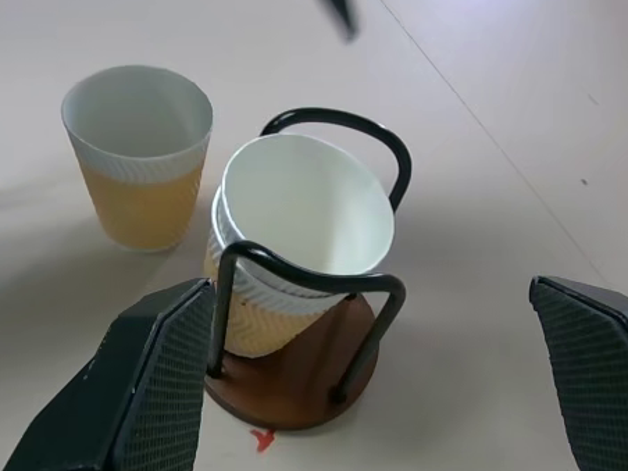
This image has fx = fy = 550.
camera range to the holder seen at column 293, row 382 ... 285 millimeters
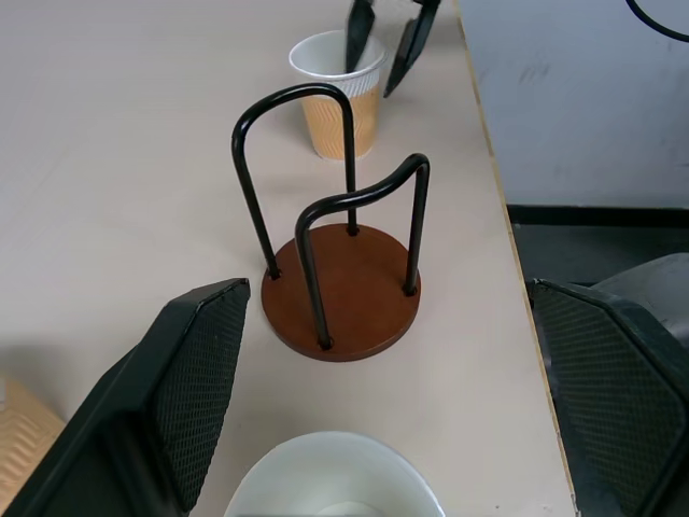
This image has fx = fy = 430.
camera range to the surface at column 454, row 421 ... 230 millimeters
